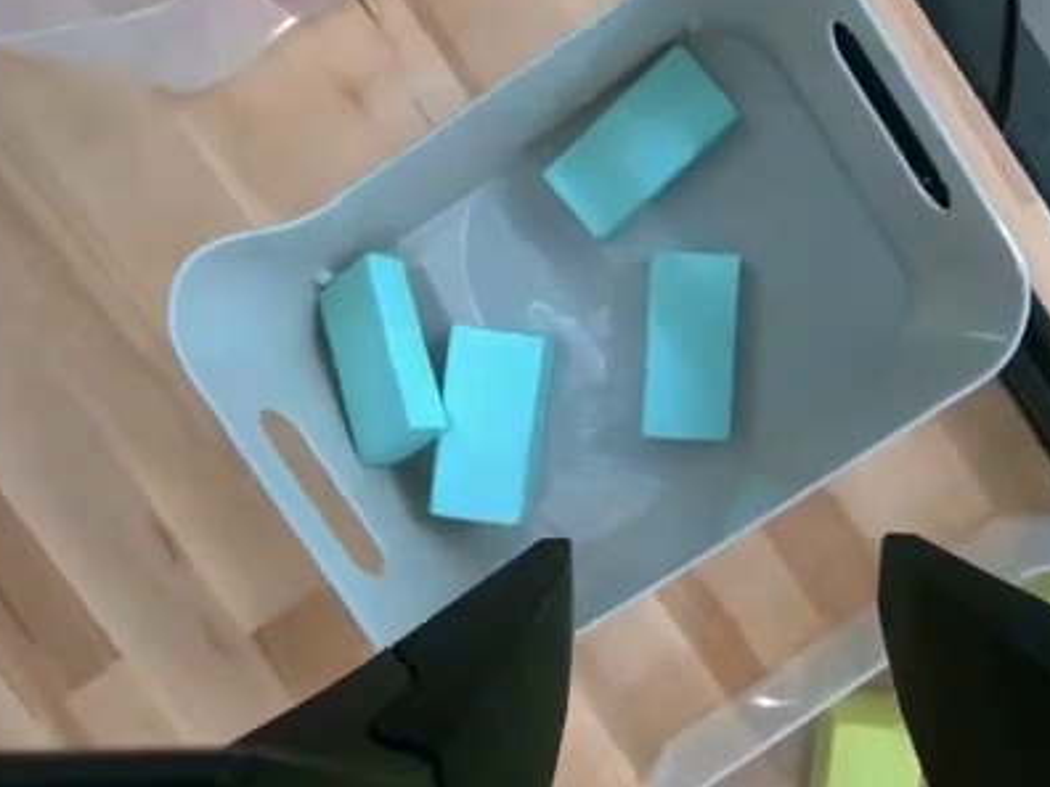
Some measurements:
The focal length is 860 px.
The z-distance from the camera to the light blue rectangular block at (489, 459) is 11in.
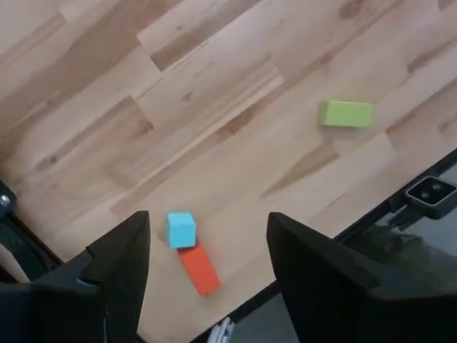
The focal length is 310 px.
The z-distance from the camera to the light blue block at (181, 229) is 14in.
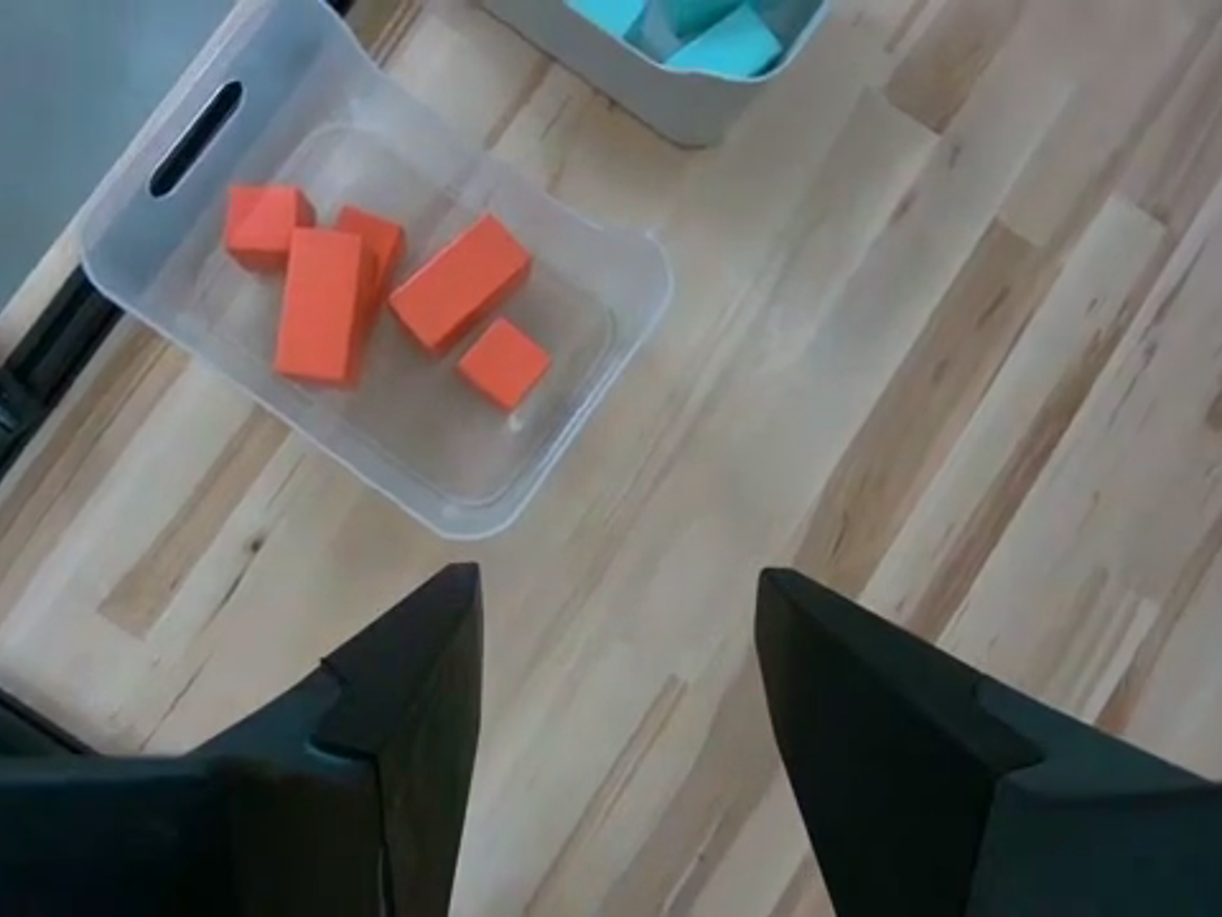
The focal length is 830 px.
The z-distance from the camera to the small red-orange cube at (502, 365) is 14in.
